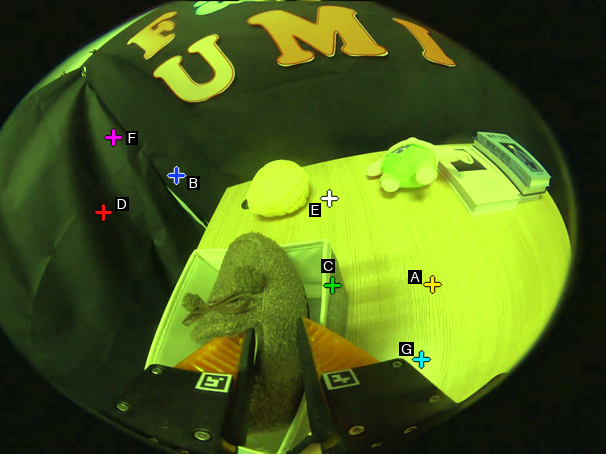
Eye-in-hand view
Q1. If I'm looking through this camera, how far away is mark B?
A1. 79.1 centimeters

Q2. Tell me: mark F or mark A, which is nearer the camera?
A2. Mark A

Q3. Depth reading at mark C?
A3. 19.6 centimeters

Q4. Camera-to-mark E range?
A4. 51.6 centimeters

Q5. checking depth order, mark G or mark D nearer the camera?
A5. Mark G

